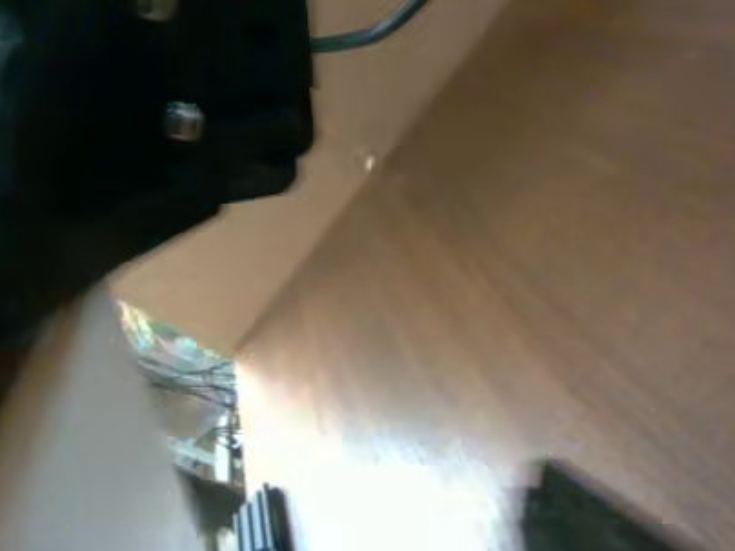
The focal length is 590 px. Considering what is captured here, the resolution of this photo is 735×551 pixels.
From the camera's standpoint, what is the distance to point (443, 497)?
0.469 m

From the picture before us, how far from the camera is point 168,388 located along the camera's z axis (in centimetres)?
246.9

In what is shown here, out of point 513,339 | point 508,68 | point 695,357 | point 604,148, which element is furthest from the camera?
point 508,68

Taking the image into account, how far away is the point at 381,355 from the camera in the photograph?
2.075ft

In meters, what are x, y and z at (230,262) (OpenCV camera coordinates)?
(-0.213, -0.020, 0.898)

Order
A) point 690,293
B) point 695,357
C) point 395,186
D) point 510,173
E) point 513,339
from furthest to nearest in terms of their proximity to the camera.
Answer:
point 395,186 > point 510,173 > point 513,339 > point 690,293 > point 695,357

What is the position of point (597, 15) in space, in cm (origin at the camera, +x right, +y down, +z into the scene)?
(24.4, -27.8, 65.0)

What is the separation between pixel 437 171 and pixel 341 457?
0.362 meters

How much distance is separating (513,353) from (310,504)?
0.859 feet

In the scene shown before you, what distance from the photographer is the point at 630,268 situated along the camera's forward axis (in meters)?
0.450

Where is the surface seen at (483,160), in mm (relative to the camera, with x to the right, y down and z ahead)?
(127, -128, 674)

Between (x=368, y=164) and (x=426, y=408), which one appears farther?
(x=368, y=164)

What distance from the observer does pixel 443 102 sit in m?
0.825

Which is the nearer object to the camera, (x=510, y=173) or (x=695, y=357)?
(x=695, y=357)

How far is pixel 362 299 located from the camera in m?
0.718

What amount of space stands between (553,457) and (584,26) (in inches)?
18.62

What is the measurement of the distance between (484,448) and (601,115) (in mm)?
322

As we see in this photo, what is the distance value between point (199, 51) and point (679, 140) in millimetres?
466

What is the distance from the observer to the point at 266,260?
912mm

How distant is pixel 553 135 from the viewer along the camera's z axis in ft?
1.965

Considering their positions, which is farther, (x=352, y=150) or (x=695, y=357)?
(x=352, y=150)

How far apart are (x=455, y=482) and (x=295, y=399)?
0.977ft

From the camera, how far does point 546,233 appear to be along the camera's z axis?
535 millimetres
